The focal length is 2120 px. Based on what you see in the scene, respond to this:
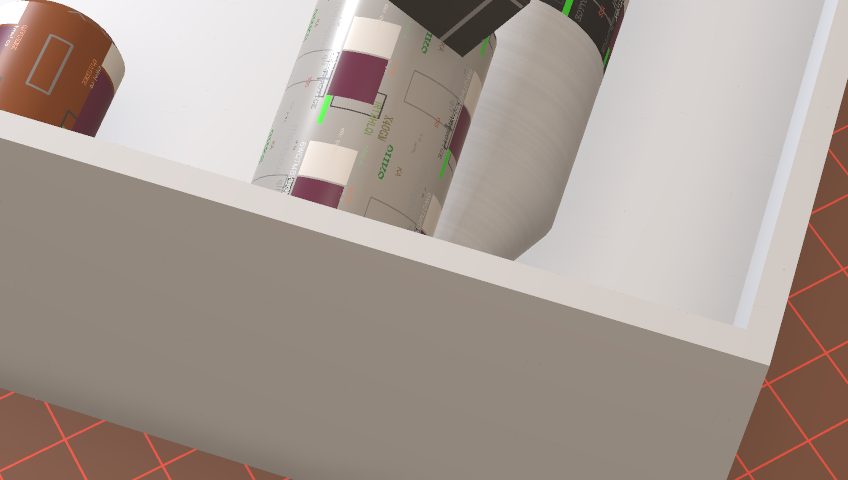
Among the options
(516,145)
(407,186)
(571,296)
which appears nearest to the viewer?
(571,296)

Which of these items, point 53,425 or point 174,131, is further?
point 174,131

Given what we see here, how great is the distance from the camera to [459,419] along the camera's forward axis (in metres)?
0.790

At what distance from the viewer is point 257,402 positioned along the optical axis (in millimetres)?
837

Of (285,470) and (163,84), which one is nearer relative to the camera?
(285,470)

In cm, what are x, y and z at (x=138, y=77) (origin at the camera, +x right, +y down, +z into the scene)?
(-13.3, -7.6, 98.8)

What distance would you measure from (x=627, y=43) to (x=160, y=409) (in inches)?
11.51

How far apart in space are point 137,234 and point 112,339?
9.7cm

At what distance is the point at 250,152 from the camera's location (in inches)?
38.18

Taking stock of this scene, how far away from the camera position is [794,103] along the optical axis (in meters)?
0.990

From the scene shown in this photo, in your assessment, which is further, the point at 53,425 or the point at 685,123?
the point at 685,123

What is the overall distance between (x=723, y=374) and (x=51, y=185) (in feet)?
0.784

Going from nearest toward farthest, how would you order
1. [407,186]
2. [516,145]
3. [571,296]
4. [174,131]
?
[571,296] → [407,186] → [516,145] → [174,131]

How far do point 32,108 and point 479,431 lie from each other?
0.834 ft

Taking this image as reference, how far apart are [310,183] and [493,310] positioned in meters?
0.118

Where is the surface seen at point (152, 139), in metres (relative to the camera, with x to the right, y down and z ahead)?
(-0.124, -0.046, 0.972)

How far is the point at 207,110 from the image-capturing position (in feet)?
3.217

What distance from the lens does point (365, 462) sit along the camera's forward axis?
854 mm

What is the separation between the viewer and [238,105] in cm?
98.2

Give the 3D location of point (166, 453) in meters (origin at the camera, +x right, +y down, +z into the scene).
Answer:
(-0.109, 0.091, 0.899)

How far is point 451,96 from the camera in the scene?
821mm

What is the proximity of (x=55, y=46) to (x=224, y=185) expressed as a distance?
0.242 meters

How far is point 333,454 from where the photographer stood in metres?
0.857
